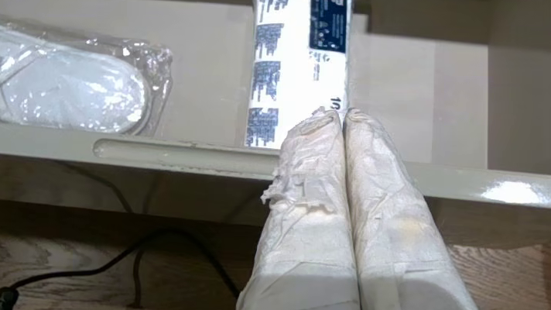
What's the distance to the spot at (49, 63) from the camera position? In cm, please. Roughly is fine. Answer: I'd estimate 51 cm.
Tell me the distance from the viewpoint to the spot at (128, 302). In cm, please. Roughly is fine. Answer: It's about 85 cm away.
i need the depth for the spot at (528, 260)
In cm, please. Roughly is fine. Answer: Roughly 83 cm from the viewpoint.
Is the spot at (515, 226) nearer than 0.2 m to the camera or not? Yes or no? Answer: No
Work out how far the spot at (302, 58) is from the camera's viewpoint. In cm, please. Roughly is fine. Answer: Roughly 49 cm.
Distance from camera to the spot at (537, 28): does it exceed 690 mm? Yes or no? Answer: No
